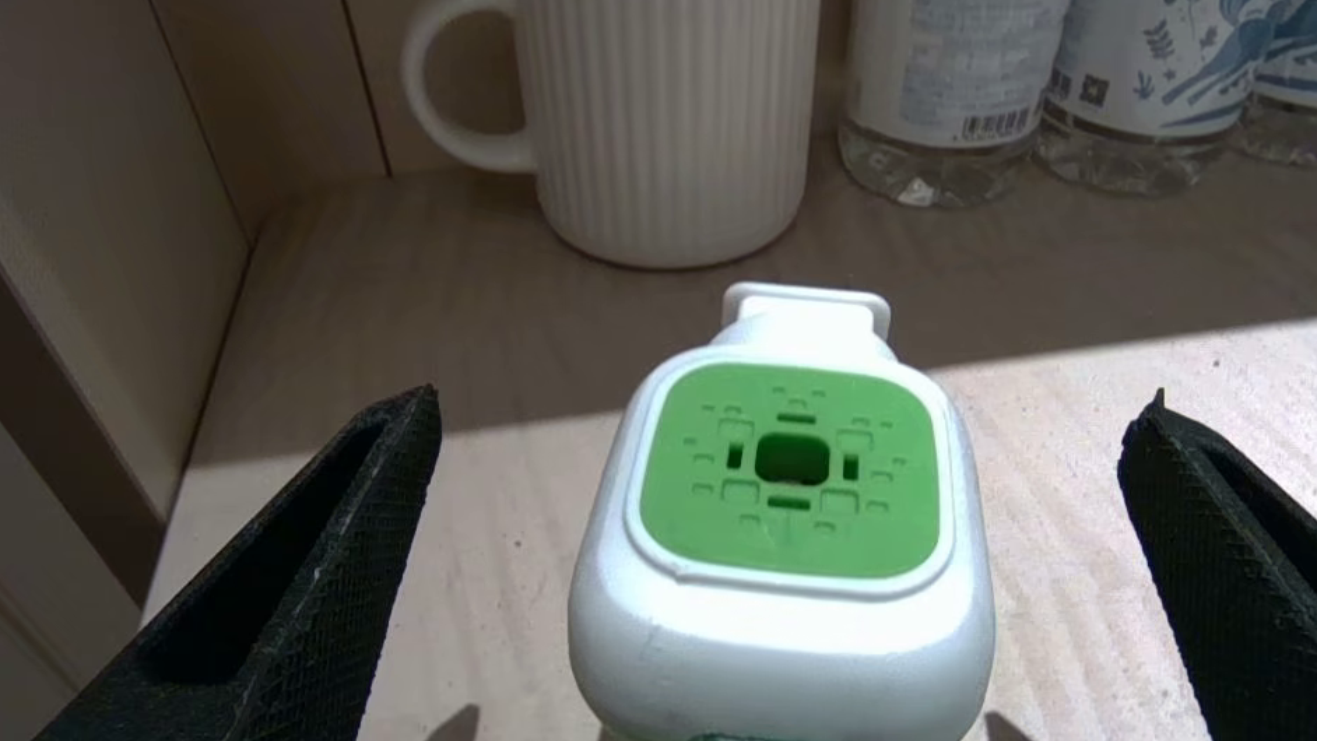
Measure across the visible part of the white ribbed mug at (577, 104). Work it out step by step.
Actual span ~ 12.0 cm
Opposite edges: (408, 104), (812, 104)
Apparent span = 812 - 408 = 404 px
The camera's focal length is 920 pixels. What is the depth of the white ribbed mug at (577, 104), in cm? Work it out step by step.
Distance from the camera = focal length * actual span / apparent span = 920 * 12.0 / 404 = 27.3 cm
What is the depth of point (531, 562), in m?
0.21
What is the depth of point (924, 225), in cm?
31.1
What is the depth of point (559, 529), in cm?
21.4
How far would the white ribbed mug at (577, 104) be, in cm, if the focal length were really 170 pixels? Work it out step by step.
Distance from the camera = focal length * actual span / apparent span = 170 * 12.0 / 404 = 5.0 cm
